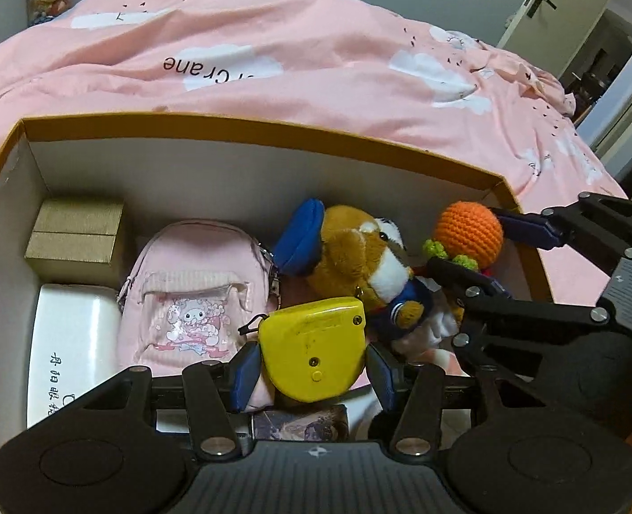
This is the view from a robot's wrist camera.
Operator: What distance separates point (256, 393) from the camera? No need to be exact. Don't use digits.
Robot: sixteen centimetres
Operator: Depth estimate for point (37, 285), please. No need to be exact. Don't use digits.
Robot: fifteen centimetres
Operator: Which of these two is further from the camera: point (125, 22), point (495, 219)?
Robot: point (125, 22)
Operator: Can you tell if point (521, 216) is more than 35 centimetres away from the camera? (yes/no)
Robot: no
